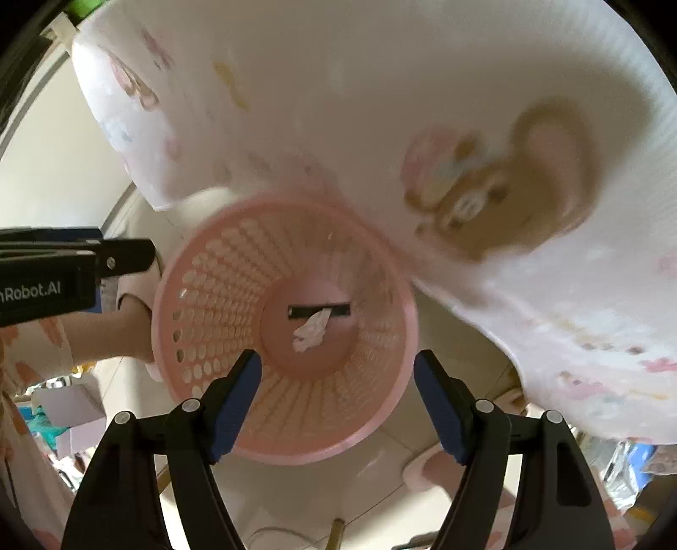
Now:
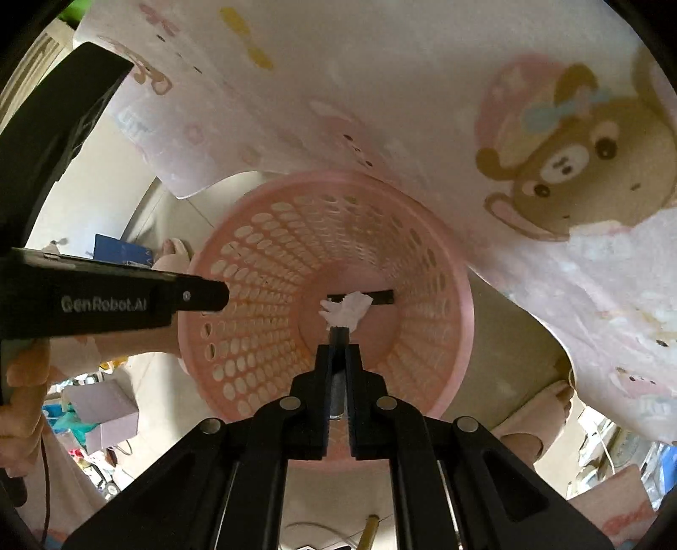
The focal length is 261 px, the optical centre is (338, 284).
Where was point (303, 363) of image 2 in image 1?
[264, 369]
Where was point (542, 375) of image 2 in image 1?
[497, 382]
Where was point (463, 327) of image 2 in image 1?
[407, 335]
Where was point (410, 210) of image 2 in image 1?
[362, 232]
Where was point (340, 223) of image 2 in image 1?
[301, 241]
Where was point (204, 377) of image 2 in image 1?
[174, 379]
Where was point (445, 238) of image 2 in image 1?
[392, 257]
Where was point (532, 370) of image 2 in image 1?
[486, 379]
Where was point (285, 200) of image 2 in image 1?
[252, 218]
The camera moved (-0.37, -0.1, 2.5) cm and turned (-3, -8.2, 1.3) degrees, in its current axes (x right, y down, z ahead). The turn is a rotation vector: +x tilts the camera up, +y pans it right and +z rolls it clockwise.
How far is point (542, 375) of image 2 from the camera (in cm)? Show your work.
Match in image 1: (497, 382)
Lens distortion: too large to triangulate
Estimated depth ≈ 32.7 cm
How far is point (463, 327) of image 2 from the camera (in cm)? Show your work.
Match in image 1: (407, 335)
Lens distortion: too large to triangulate
Estimated depth ≈ 16.5 cm
